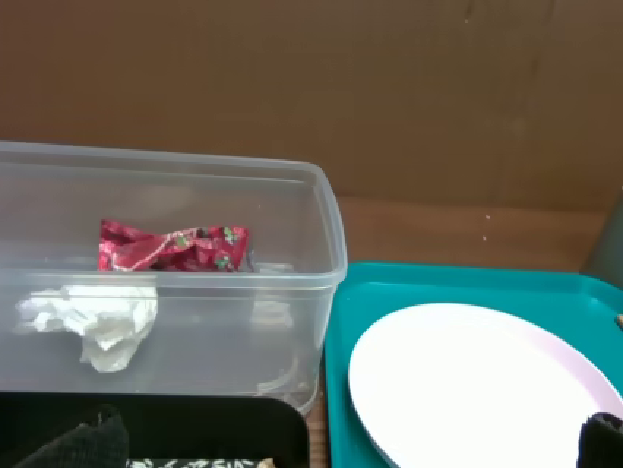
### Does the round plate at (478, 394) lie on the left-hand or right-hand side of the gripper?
right

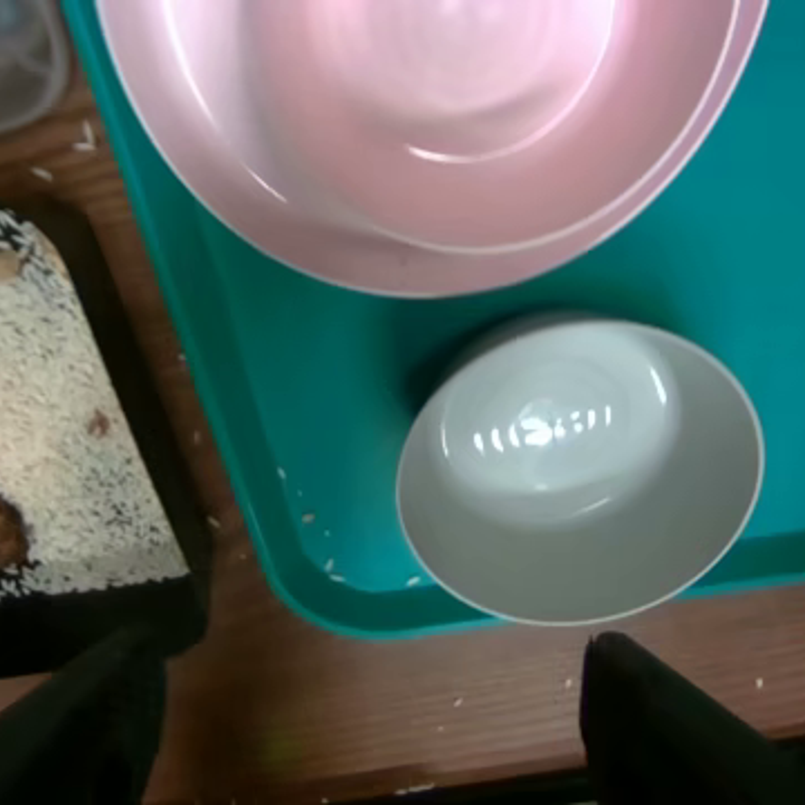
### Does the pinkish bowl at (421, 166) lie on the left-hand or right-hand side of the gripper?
right

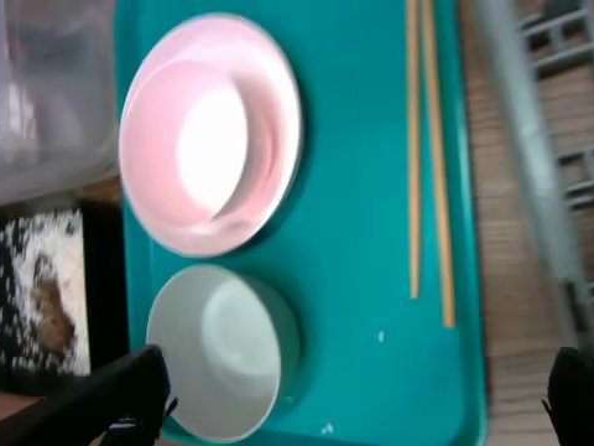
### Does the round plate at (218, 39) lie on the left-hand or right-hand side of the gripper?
left

